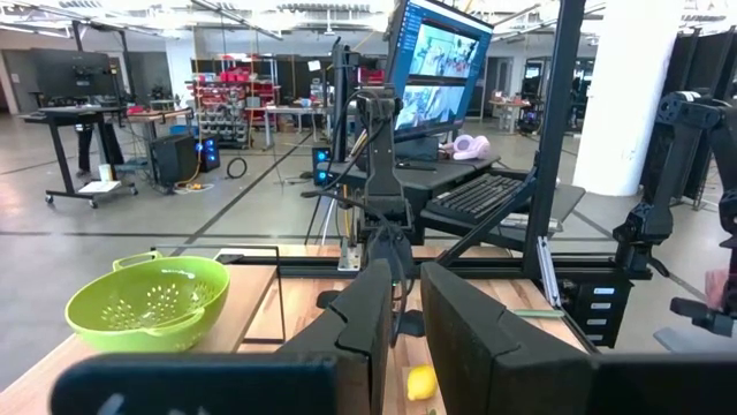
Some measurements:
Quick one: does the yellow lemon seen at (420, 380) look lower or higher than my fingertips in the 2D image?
In the 2D image, the yellow lemon seen at (420, 380) appears lower than the fingertips.
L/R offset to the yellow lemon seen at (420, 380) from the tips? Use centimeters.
Approximately 4.8 cm to the right.
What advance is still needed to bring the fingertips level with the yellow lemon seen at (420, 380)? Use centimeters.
Looks like 25.7 cm.
